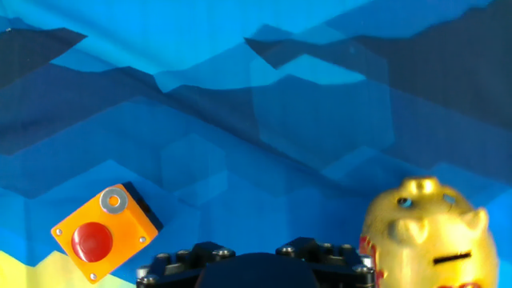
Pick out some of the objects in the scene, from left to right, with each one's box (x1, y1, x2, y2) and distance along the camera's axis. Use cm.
1. orange button box: [51, 183, 162, 284], 37.2 cm
2. silver metal washer: [100, 188, 128, 214], 37.4 cm
3. gold piggy bank: [359, 177, 498, 288], 33.1 cm

